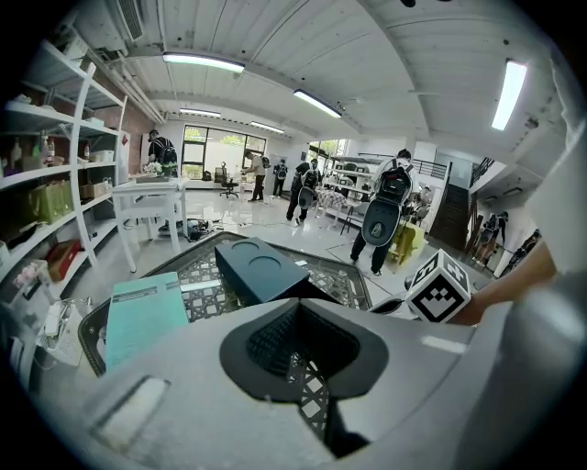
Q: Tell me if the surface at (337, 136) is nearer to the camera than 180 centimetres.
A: no
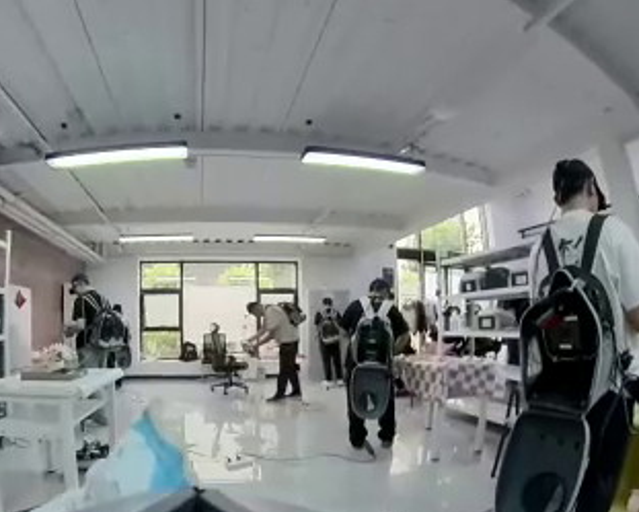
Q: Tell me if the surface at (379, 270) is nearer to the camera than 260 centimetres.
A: no
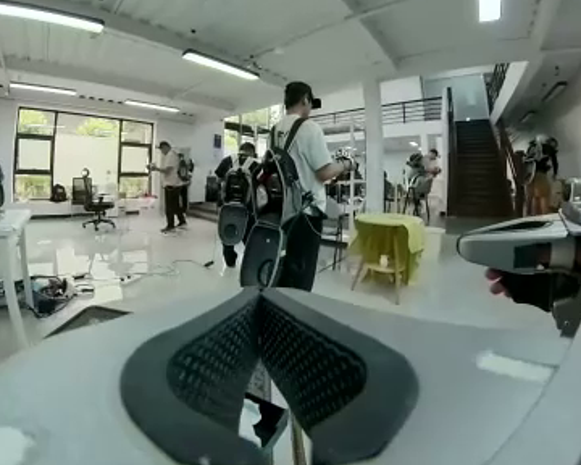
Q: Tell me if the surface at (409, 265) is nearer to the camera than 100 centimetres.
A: no
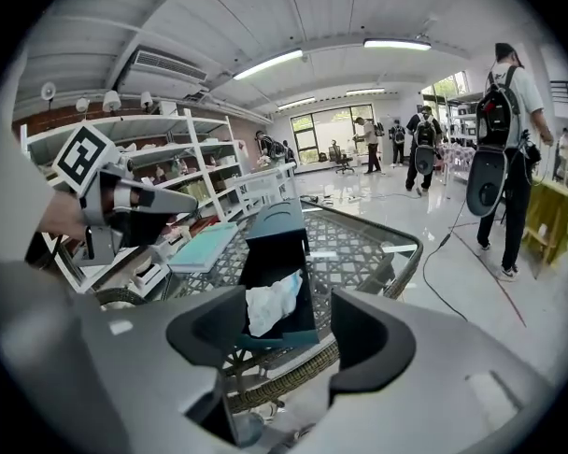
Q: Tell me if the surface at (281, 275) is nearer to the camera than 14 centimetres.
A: no
